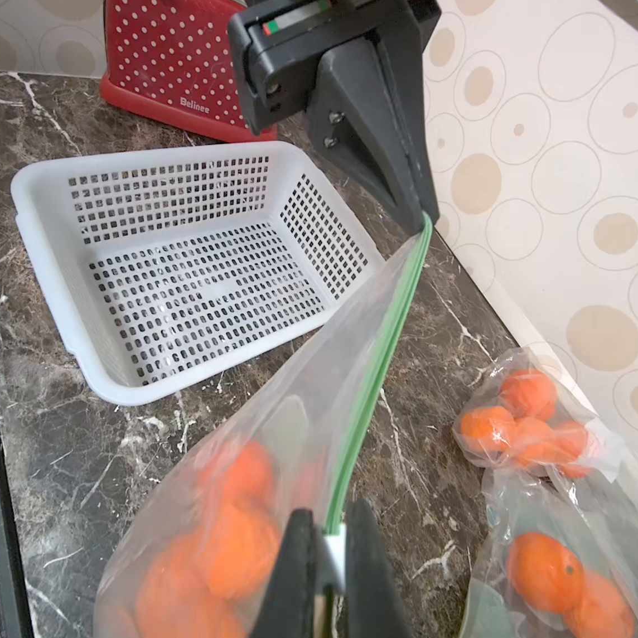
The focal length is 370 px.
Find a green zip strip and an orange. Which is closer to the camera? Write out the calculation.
Green zip strip: at (340, 481), depth ≈ 9.3 cm
Orange: at (545, 570), depth ≈ 39.9 cm
Depths: 9.3 < 39.9
Answer: green zip strip
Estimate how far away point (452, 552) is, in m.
0.436
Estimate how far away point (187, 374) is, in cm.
31.7
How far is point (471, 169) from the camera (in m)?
0.723
